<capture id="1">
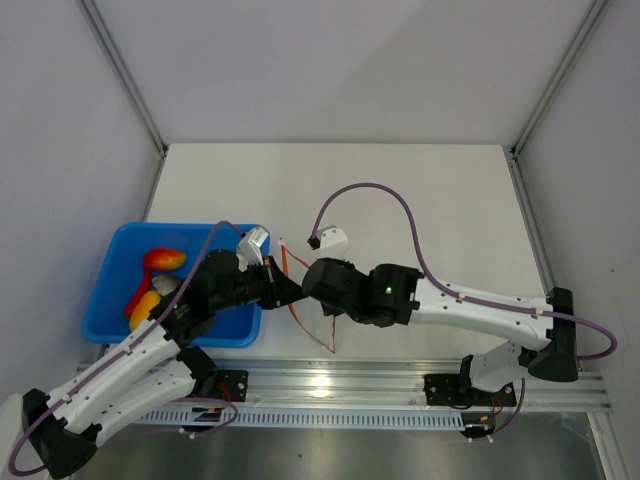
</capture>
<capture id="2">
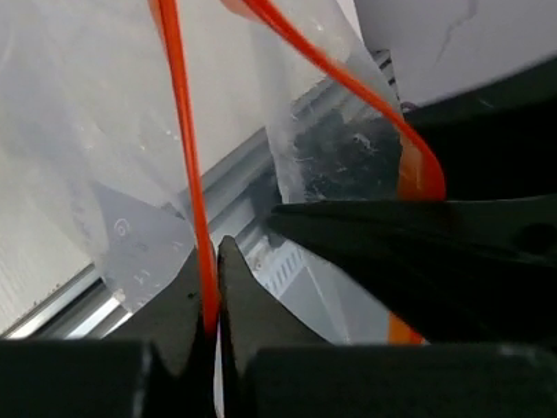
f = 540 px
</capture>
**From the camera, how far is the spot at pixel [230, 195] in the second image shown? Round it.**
Around 47 centimeters.

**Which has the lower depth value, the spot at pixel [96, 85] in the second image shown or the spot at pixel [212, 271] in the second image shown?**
The spot at pixel [212, 271] in the second image shown is nearer the lens.

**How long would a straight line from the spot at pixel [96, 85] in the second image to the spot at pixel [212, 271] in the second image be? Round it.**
Roughly 28 centimeters.

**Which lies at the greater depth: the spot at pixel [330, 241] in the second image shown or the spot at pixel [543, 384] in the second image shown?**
The spot at pixel [330, 241] in the second image shown is farther.

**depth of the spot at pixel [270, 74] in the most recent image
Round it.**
Somewhere near 52 centimeters.

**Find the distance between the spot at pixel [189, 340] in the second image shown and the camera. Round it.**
Roughly 8 centimeters.

